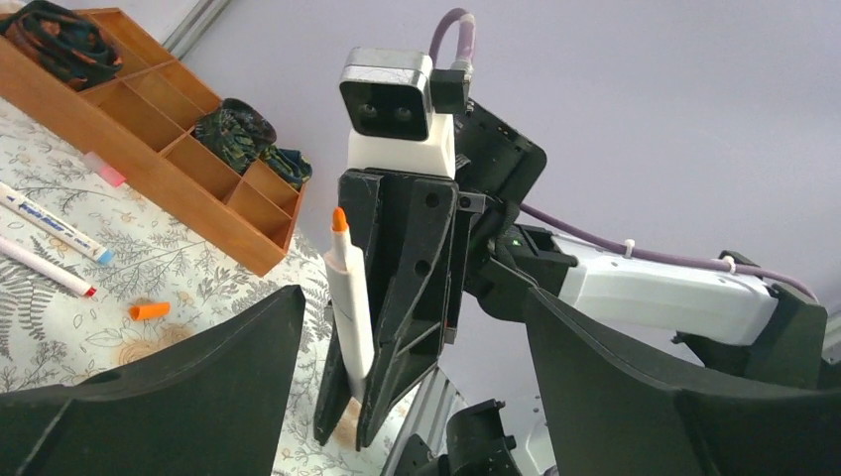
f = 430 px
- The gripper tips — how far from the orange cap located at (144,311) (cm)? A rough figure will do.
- roughly 32 centimeters
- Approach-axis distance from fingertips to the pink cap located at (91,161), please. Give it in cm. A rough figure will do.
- roughly 25 centimeters
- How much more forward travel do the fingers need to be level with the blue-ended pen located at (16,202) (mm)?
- roughly 156 millimeters
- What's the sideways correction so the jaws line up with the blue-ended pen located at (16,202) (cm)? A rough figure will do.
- 32 centimeters to the left
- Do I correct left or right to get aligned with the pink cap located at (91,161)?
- left
